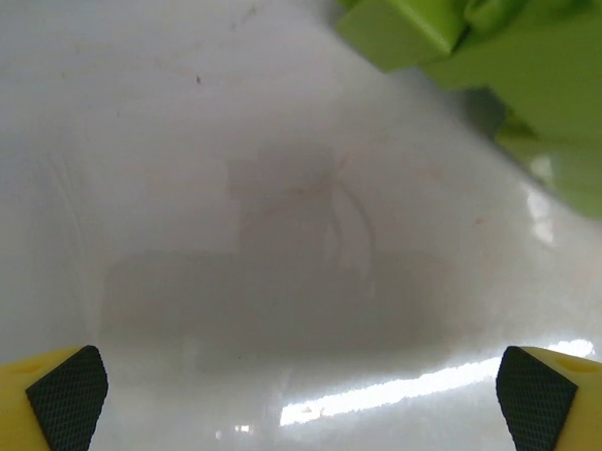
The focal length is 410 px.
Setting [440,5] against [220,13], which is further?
[220,13]

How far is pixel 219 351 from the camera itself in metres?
0.115

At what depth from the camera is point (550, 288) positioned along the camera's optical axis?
0.118m

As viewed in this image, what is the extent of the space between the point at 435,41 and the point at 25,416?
10.2 cm

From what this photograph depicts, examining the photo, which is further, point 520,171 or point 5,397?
point 520,171

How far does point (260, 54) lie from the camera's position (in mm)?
106

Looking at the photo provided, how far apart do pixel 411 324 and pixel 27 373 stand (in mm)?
93

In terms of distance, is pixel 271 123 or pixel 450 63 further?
pixel 271 123

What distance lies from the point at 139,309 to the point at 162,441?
4.0 cm

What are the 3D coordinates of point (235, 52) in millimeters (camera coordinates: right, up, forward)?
(-17, 46, 106)

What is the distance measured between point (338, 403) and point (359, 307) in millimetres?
29

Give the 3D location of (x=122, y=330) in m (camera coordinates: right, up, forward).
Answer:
(-0.050, -0.029, 0.113)

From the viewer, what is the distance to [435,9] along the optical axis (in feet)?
0.256

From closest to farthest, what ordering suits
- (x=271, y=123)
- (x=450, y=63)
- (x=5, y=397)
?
(x=5, y=397) < (x=450, y=63) < (x=271, y=123)

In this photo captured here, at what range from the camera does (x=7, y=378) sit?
7.4 cm

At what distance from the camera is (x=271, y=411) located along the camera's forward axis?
11.8 cm

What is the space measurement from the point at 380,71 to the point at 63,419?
10.9 centimetres

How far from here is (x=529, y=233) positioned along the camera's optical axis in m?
0.116

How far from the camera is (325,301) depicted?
0.115 m

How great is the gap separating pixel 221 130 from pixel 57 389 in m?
0.070

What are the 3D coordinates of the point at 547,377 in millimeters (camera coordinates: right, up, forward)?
(47, -29, 78)

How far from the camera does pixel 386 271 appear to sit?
0.115 m

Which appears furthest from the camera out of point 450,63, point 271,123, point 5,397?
point 271,123
